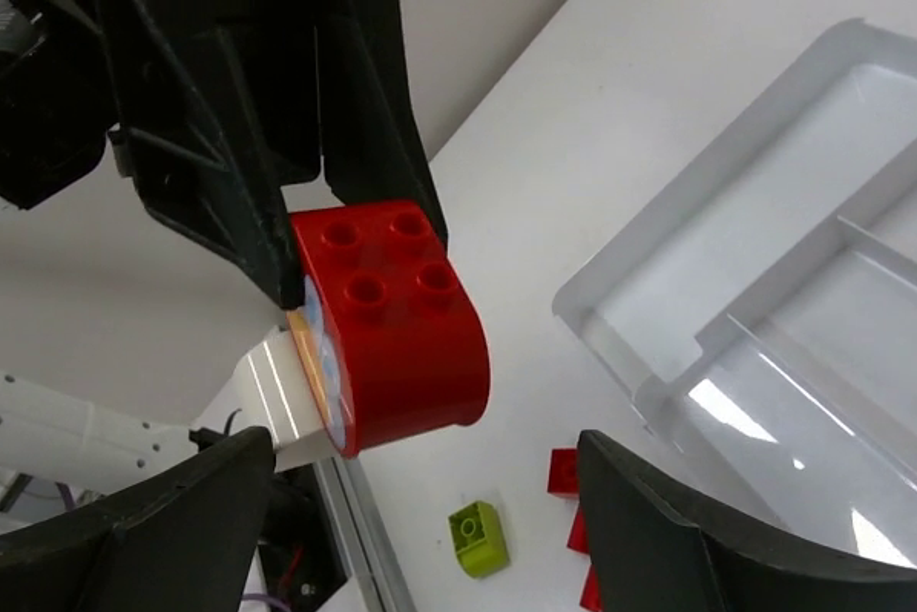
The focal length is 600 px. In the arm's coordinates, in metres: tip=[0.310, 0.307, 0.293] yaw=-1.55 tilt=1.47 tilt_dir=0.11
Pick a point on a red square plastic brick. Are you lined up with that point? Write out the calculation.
Red square plastic brick: pixel (563, 479)
Spot straight below the gripper: (422, 441)
Error right in the image ≈ -0.098 m (measured in the arm's xy plane; from this camera angle, the point appears right of the landing spot)
Error up in the image ≈ 0.091 m (measured in the arm's xy plane; from this camera angle, the point appears below the landing spot)
Image right, in the arm's axes = (cos(yaw), sin(yaw)) = (cos(-1.55), sin(-1.55)) = (0.021, -1.000)
Image up, in the arm's axes = (-sin(yaw), cos(yaw)) = (1.000, 0.021)
Move = error right * image right + error up * image up = -0.098 * (0.021, -1.000) + 0.091 * (1.000, 0.021) = (0.089, 0.100) m
Goal = tip + move = (0.310, 0.307) + (0.089, 0.100) = (0.399, 0.407) m
Length of the move = sqrt(0.089^2 + 0.100^2) = 0.134 m
Lined up (within 0.02 m)? 0.134 >= 0.02, so no
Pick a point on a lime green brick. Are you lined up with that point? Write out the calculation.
Lime green brick: pixel (474, 525)
Spot straight below the gripper: (422, 441)
Error right in the image ≈ -0.177 m (measured in the arm's xy plane; from this camera angle, the point appears right of the landing spot)
Error up in the image ≈ 0.075 m (measured in the arm's xy plane; from this camera angle, the point appears below the landing spot)
Image right, in the arm's axes = (cos(yaw), sin(yaw)) = (cos(-1.55), sin(-1.55)) = (0.021, -1.000)
Image up, in the arm's axes = (-sin(yaw), cos(yaw)) = (1.000, 0.021)
Move = error right * image right + error up * image up = -0.177 * (0.021, -1.000) + 0.075 * (1.000, 0.021) = (0.071, 0.179) m
Goal = tip + move = (0.310, 0.307) + (0.071, 0.179) = (0.381, 0.486) m
Length of the move = sqrt(0.071^2 + 0.179^2) = 0.193 m
Lined up (within 0.02 m)? 0.193 >= 0.02, so no
